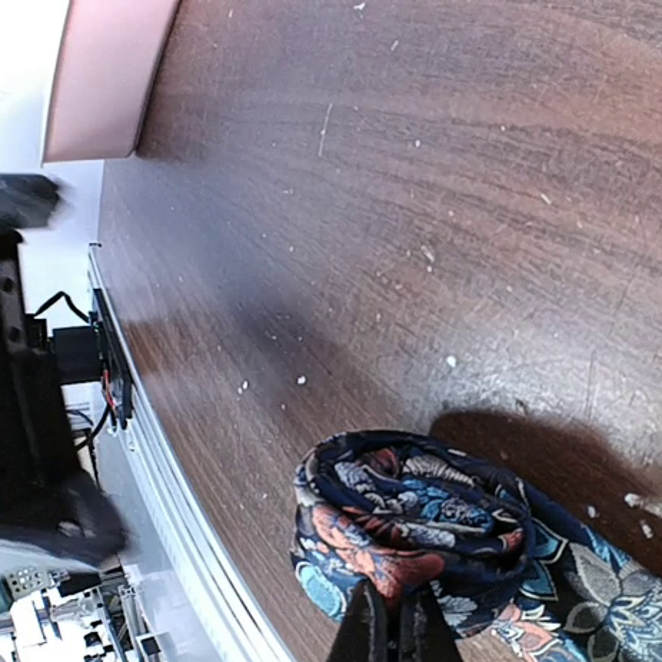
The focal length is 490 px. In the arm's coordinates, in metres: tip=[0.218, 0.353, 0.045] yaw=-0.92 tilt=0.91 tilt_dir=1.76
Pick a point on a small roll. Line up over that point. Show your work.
Small roll: pixel (409, 522)
Spot straight below the gripper: (493, 549)
Offset right in the image ~ 0.004 m
Offset up in the image ~ 0.021 m
Image right, in the arm's axes = (cos(yaw), sin(yaw)) = (cos(-0.92), sin(-0.92)) = (0.606, -0.796)
Image up, in the arm's axes = (-sin(yaw), cos(yaw)) = (0.796, 0.606)
Move = offset right * image right + offset up * image up = 0.004 * (0.606, -0.796) + 0.021 * (0.796, 0.606) = (0.019, 0.010) m
New position = tip + move = (0.218, 0.353) + (0.019, 0.010) = (0.237, 0.363) m
Distance to move = sqrt(0.019**2 + 0.010**2) = 0.021 m
Lined up before moving (within 0.02 m)? 0.021 >= 0.02, so no
